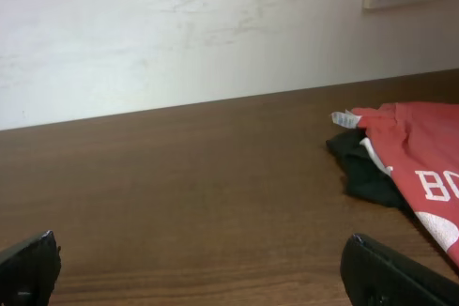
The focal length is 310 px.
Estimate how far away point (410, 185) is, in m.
0.316
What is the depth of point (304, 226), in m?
0.313
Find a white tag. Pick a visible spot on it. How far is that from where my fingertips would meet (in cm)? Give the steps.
Where the fingertips would meet: pixel (199, 248), depth ≈ 9.5 cm
White tag: pixel (347, 119), depth ≈ 44.9 cm
Ahead = object depth − fingertip depth = 44.9 − 9.5 = 35.4 cm
Right of the fingertips ≈ 21.9 cm
Down from the fingertips ≈ -5.9 cm
Total distance = √(ahead² + right² + down²) = √(35.4² + 21.9² + (-5.9)²) = 42.0 cm
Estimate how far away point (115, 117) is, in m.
0.611
